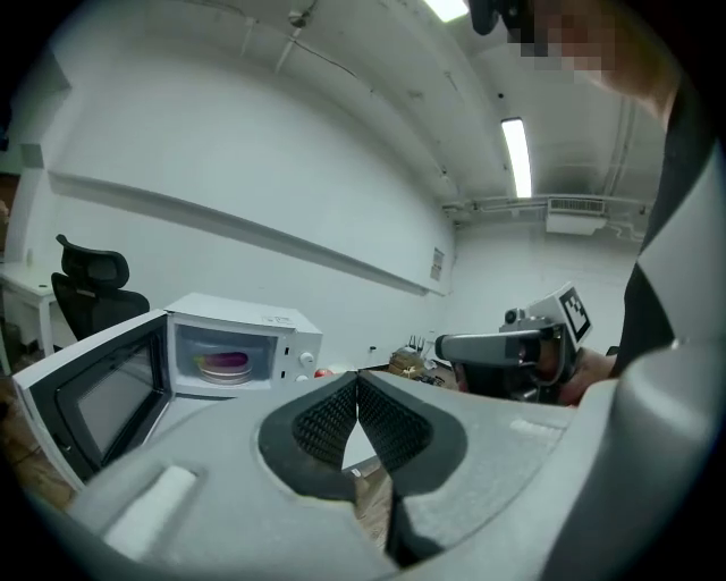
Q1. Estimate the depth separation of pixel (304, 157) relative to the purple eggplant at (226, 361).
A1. about 2.8 feet

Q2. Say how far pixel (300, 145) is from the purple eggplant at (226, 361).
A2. about 5.7 feet

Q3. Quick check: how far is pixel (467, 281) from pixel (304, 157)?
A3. about 11.4 feet

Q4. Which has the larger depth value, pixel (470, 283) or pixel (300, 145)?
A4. pixel (470, 283)

